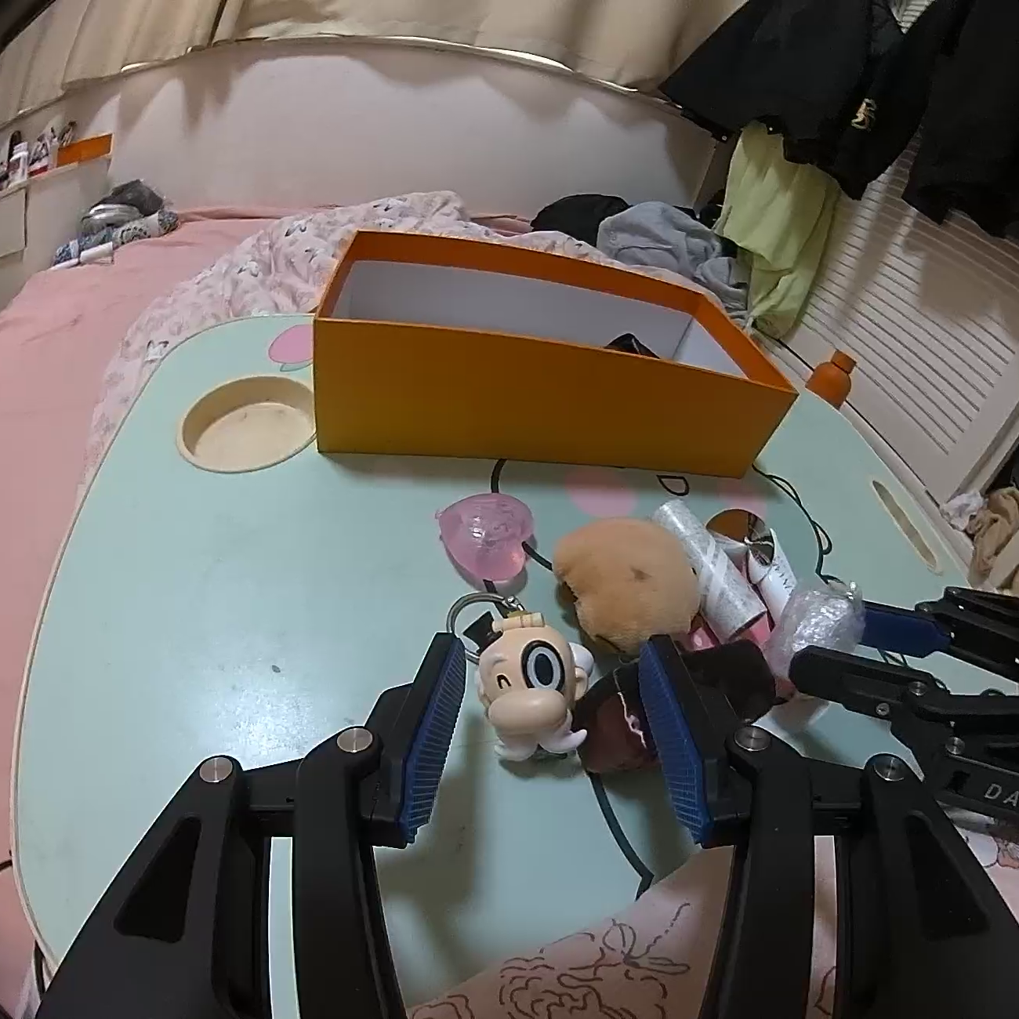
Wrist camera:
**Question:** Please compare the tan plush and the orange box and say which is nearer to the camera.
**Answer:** tan plush

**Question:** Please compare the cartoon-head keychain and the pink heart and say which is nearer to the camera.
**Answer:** cartoon-head keychain

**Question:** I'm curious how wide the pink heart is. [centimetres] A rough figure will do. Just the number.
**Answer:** 3

